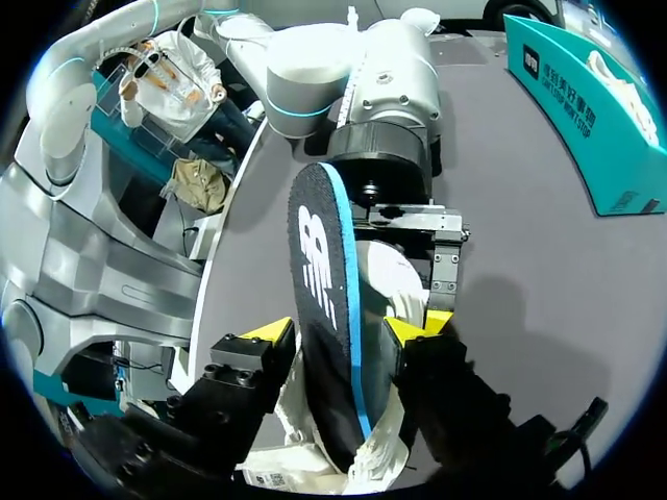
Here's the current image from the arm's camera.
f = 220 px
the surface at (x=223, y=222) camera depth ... 16.5 in.
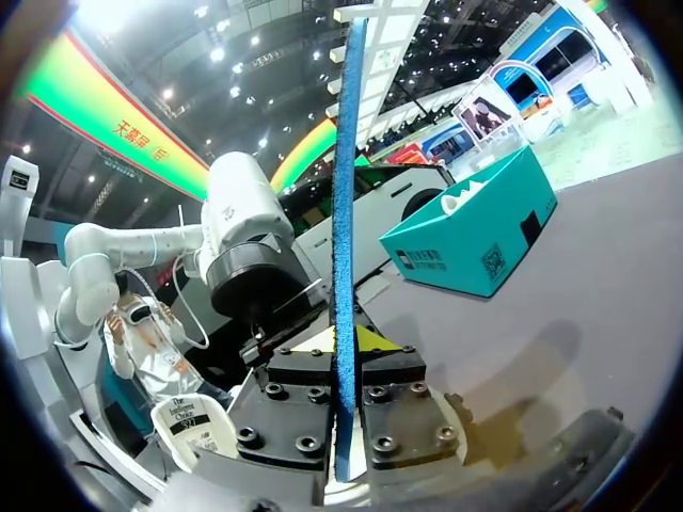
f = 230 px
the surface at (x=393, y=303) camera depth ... 20.8 in.
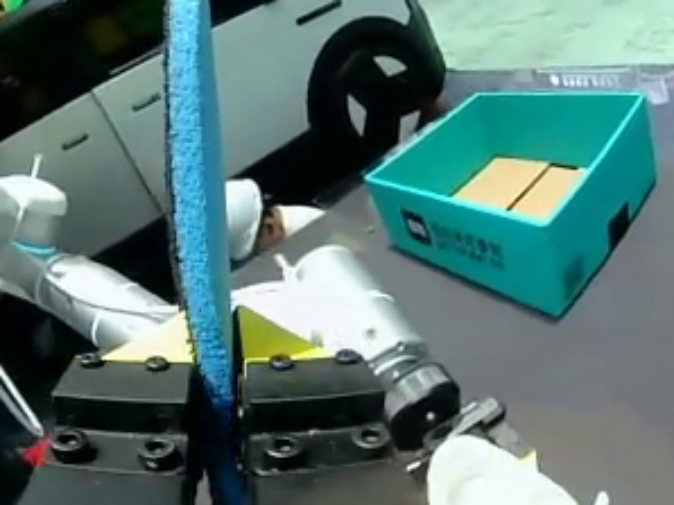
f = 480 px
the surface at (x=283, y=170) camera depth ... 110.5 in.
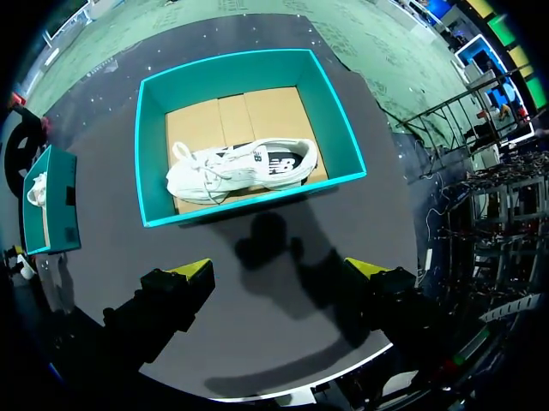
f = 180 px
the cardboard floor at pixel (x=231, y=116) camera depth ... 15.4 in.
